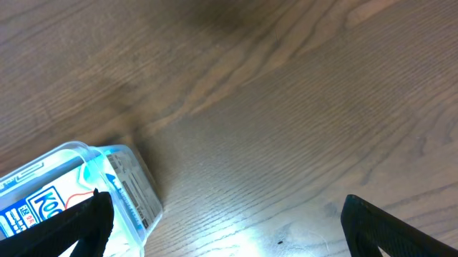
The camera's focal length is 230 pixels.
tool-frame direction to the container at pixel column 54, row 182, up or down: Down.
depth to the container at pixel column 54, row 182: 11 inches.
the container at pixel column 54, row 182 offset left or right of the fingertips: Left: 8 inches.
